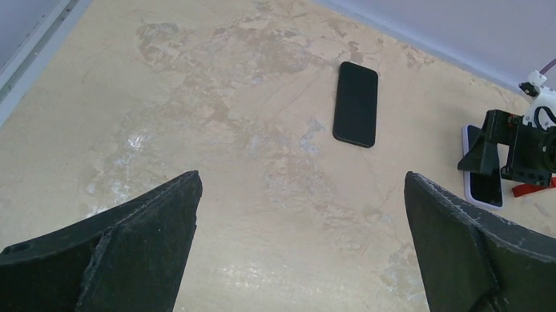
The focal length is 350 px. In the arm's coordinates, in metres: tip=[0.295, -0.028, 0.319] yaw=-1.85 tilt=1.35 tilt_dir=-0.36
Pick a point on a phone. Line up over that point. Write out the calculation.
Phone: at (354, 126)
Spot straight below the gripper: (218, 260)
Gap right in the image ≈ 0.180 m
Gap up in the image ≈ 0.206 m
Image right, in the arm's axes = (cos(yaw), sin(yaw)) = (cos(-1.85), sin(-1.85)) = (-0.276, -0.961)
Image up, in the arm's axes = (-sin(yaw), cos(yaw)) = (0.961, -0.276)
Move = gap right × image right + gap up × image up = 0.180 × (-0.276, -0.961) + 0.206 × (0.961, -0.276) = (0.148, -0.230) m
Goal = tip + move = (0.295, -0.028) + (0.148, -0.230) = (0.443, -0.258) m
Length of the move = √(0.148² + (-0.230)²) = 0.274 m
Lined up already (within 0.02 m)? 0.274 ≥ 0.02, so no
